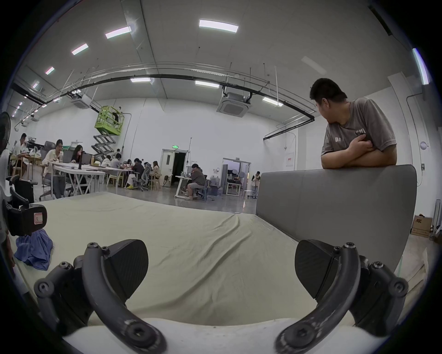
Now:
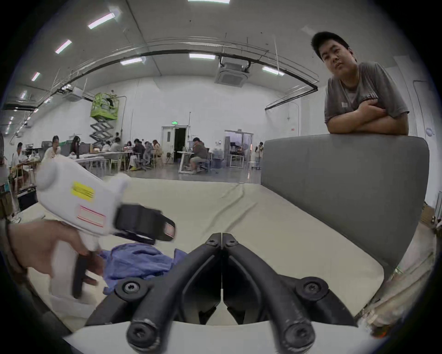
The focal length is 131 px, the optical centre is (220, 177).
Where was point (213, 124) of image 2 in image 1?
[212, 151]
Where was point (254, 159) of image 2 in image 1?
[251, 187]
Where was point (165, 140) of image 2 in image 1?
[164, 163]
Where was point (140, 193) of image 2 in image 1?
[138, 216]
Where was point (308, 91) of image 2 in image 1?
[305, 122]
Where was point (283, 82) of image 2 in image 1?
[282, 112]
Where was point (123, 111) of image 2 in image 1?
[126, 128]
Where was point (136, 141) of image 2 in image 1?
[136, 160]
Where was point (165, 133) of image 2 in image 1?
[165, 155]
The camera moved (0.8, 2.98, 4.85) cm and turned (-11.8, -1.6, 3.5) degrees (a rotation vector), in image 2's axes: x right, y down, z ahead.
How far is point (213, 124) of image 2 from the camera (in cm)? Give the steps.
In image 1: (212, 151)
Lens distortion: small
With the camera's turn undone = (212, 151) rotated by (11.8, 1.6, -3.5) degrees = (213, 122)
Shift in y = 122 − 124 = -2 px, too small to triangulate
Depth ≈ 680.8 cm
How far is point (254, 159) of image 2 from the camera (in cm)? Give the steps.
In image 1: (251, 187)
Lens distortion: small
With the camera's turn undone = (251, 187) rotated by (11.8, 1.6, -3.5) degrees = (255, 158)
Shift in x = 255 − 254 = 1 px, too small to triangulate
Depth ≈ 743.4 cm
